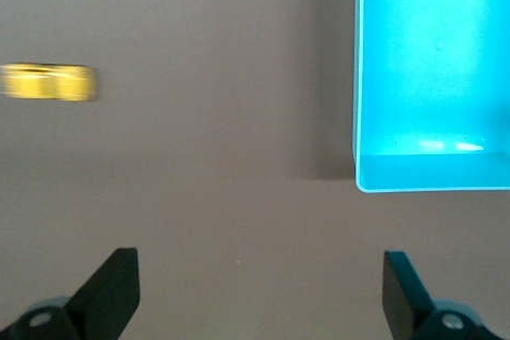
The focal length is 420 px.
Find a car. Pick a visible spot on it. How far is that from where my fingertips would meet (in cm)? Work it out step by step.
Where the fingertips would meet: at (264, 260), depth ≈ 16.4 cm
Car: at (47, 81), depth ≈ 55.4 cm
Ahead = object depth − fingertip depth = 55.4 − 16.4 = 39.0 cm
Right of the fingertips ≈ -31.6 cm
Down from the fingertips ≈ -9.6 cm
Distance = √(ahead² + right² + down²) = √(39.0² + (-31.6)² + (-9.6)²) = 51.1 cm
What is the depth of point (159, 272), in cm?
62.6
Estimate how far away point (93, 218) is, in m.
0.60
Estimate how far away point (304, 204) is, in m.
0.60
